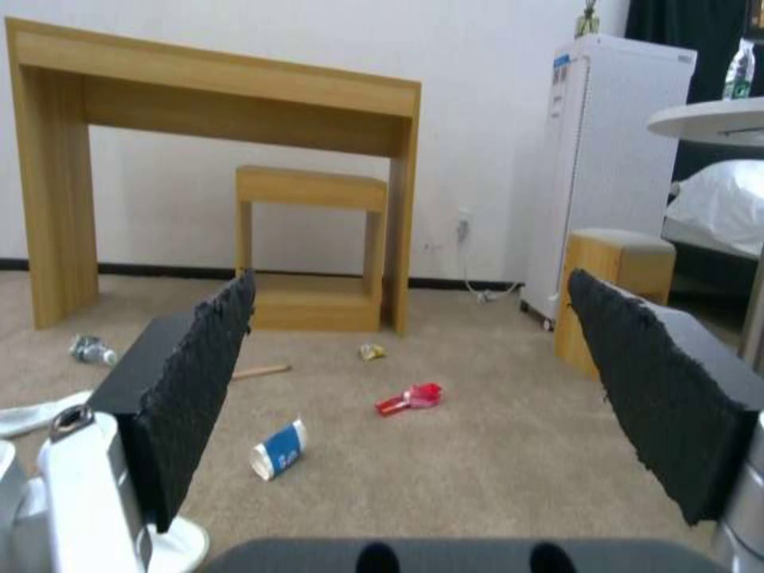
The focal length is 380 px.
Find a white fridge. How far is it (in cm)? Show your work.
Pixel: (612, 158)
Opposite edges: (542, 173), (667, 196)
Size in the image = √((667 − 542)² + (196 − 173)²) = 127 px
Actual size ≈ 59.6 cm
Distance from the camera = focal length × actual size ÷ size in the image = 380 × 59.6 ÷ 127 = 178.3 cm
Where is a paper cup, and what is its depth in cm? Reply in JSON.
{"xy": [278, 451], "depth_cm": 88.1}
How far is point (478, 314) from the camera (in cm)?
202.3
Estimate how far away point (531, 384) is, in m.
1.397
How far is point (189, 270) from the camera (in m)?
2.048
